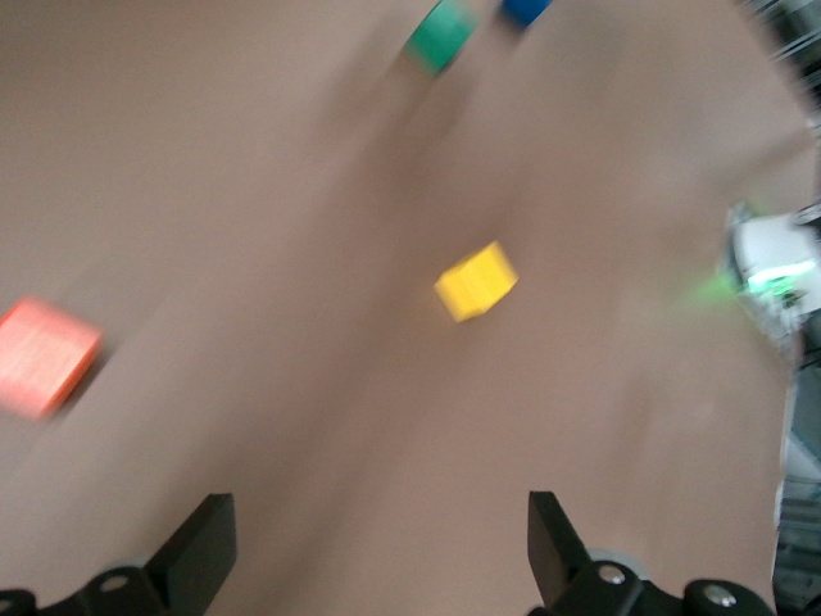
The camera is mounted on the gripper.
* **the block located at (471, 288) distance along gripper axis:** 332 millimeters
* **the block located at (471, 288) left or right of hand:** right
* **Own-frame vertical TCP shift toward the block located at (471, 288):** up
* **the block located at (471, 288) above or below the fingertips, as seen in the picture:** above
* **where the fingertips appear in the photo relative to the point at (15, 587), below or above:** above
